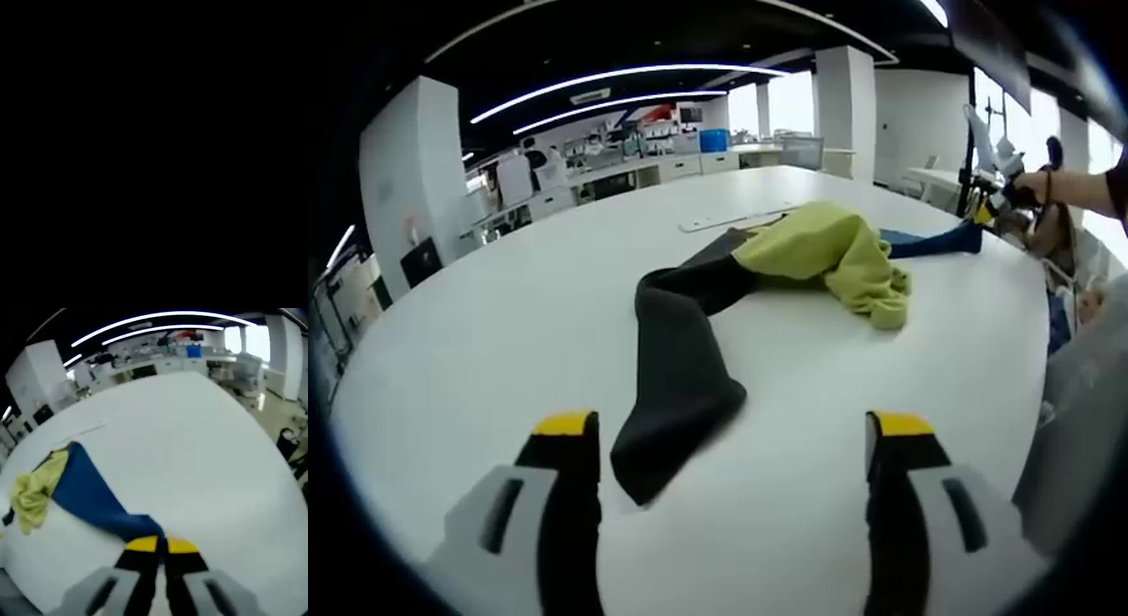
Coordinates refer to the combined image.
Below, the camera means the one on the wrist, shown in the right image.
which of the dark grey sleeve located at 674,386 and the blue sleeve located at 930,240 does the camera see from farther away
blue sleeve
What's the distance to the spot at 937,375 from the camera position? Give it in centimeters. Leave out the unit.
18.4
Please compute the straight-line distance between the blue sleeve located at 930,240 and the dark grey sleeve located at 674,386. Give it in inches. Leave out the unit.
18.5
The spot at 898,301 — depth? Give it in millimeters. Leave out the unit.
239
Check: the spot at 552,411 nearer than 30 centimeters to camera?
Yes
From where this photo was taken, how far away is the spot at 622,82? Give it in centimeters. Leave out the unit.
420.1
